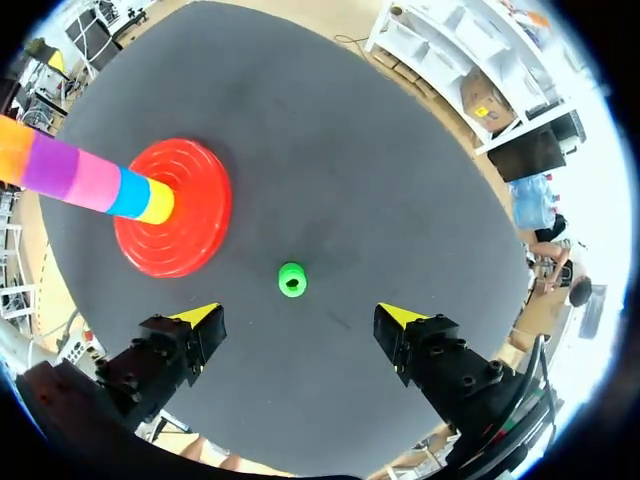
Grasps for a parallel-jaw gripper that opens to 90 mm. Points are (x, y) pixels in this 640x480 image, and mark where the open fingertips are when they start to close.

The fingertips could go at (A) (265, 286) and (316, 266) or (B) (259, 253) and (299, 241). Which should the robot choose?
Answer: A

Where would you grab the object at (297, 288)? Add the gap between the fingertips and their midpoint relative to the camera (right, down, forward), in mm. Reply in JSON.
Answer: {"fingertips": [[269, 279], [314, 274]], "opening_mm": 45, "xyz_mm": [-15, 43, 206]}

